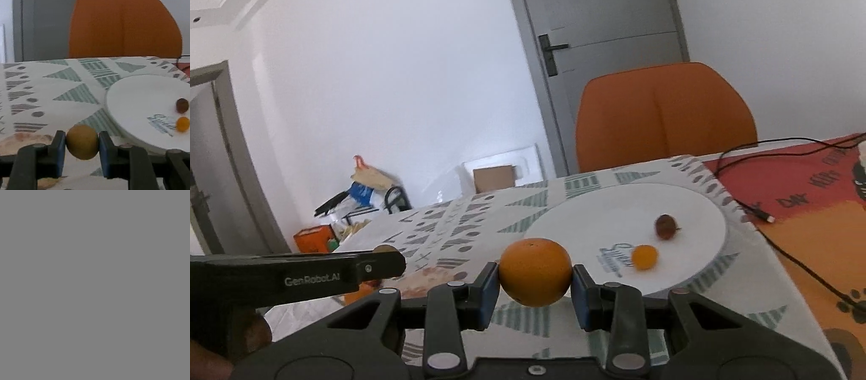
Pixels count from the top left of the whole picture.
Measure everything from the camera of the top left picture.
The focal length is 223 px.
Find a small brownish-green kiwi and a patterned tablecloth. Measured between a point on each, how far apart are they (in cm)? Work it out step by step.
Small brownish-green kiwi: pixel (82, 142), depth ≈ 13.8 cm
Patterned tablecloth: pixel (26, 93), depth ≈ 39.0 cm
Offset in the image plane ≈ 10.4 cm
Depth offset = 39.0 − 13.8 = 25.2 cm
Distance = √(offset in the image plane² + depth offset²) = √(10.4² + 25.2²) = 27.3 cm
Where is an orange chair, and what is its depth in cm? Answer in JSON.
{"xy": [124, 24], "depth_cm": 83.8}
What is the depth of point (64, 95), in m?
0.399
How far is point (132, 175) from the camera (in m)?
0.077
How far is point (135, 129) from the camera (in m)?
0.318
